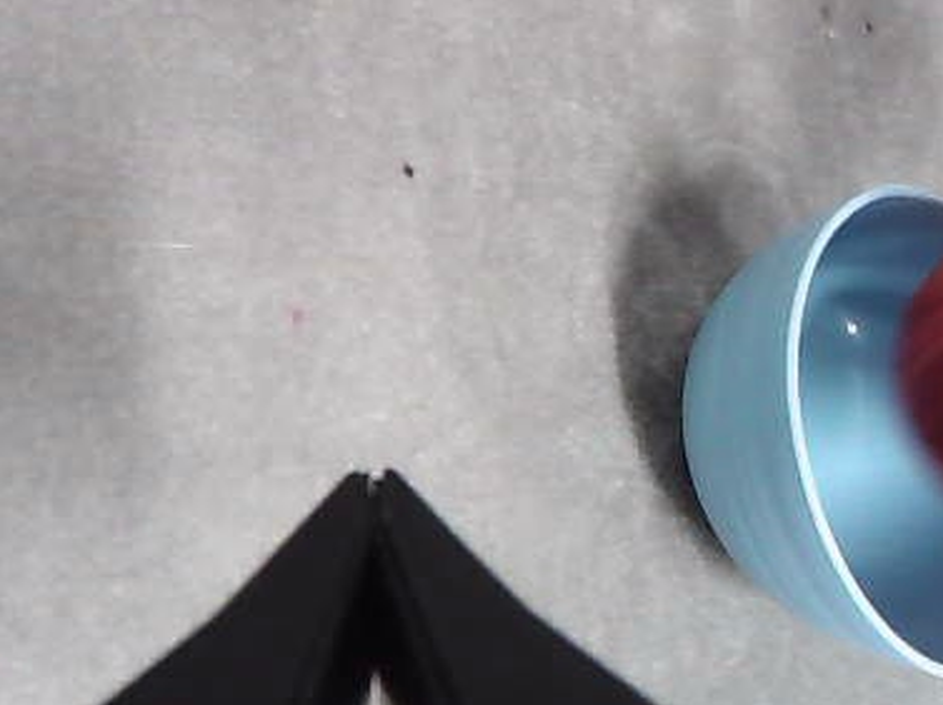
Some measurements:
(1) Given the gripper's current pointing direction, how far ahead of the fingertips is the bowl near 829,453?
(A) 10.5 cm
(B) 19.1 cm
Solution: B
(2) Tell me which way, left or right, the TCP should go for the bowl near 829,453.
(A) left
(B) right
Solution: B
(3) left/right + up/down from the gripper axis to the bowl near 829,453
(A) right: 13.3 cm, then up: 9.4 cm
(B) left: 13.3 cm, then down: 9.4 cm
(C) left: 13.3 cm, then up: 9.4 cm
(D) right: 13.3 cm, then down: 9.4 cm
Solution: D
